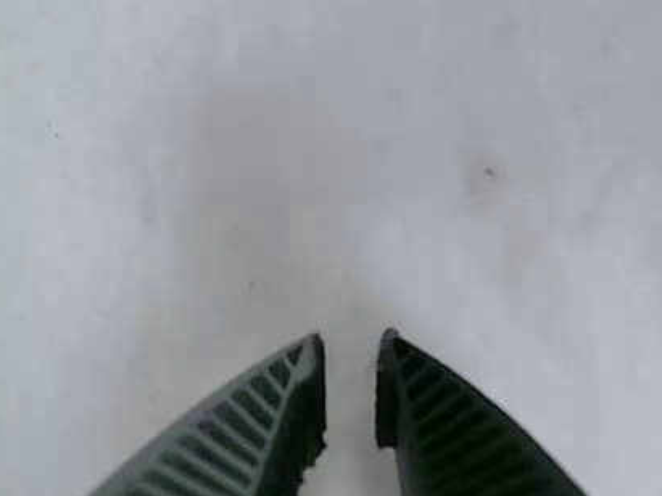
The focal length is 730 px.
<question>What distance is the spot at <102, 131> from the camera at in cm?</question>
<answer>approx. 18.1 cm</answer>
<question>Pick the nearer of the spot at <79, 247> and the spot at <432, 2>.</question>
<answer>the spot at <432, 2></answer>
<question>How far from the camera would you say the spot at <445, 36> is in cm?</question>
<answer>approx. 13.8 cm</answer>
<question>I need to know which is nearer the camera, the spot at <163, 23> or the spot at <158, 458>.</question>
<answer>the spot at <158, 458></answer>
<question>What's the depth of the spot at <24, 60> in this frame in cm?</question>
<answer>approx. 19.6 cm</answer>
